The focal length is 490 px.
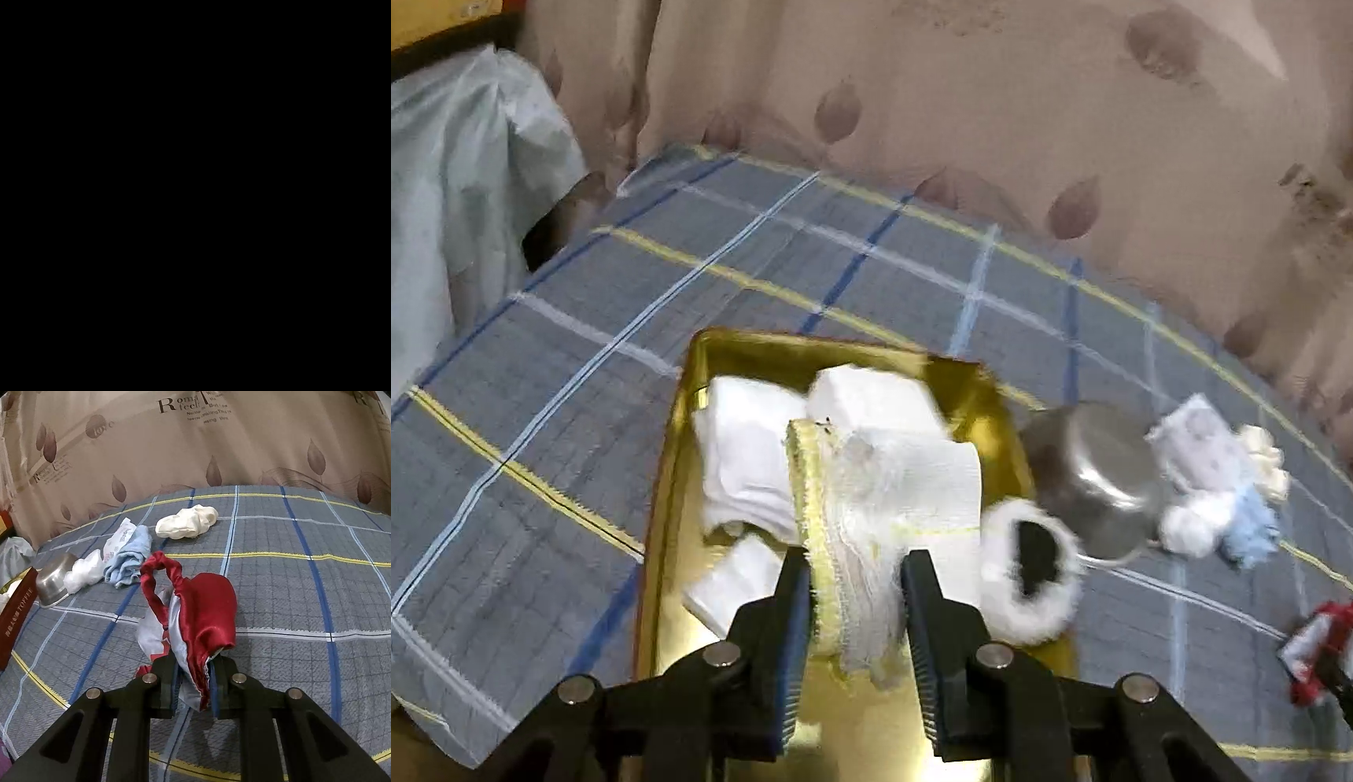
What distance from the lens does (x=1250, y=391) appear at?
479 mm

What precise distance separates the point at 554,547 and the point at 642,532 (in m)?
0.046

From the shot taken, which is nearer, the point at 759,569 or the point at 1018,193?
the point at 759,569

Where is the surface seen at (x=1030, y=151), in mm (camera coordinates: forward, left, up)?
(460, -173, 264)

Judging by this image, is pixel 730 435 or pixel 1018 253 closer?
pixel 730 435

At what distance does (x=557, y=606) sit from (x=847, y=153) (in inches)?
20.85

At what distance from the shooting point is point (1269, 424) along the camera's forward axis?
457 mm

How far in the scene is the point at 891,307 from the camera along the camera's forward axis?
14.90 inches

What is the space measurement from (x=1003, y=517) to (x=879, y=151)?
45.7cm

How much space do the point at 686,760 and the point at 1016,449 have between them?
0.736 ft

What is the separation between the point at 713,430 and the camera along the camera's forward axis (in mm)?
221

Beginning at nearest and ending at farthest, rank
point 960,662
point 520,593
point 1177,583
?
point 960,662, point 520,593, point 1177,583

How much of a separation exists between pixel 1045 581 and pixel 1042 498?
107 millimetres

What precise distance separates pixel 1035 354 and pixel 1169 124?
30.6 cm

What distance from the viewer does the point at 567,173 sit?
0.605 metres

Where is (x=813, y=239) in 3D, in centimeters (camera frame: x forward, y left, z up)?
(42.1, 5.2, 13.8)

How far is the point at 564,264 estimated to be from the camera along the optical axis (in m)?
0.321

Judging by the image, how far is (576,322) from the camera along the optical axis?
0.286 meters

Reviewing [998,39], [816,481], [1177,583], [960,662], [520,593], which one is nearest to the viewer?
[960,662]

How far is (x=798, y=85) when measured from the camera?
18.75 inches

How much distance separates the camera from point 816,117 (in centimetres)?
50.0

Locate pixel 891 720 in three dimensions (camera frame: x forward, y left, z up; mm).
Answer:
(180, -10, -146)

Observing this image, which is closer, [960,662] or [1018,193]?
[960,662]
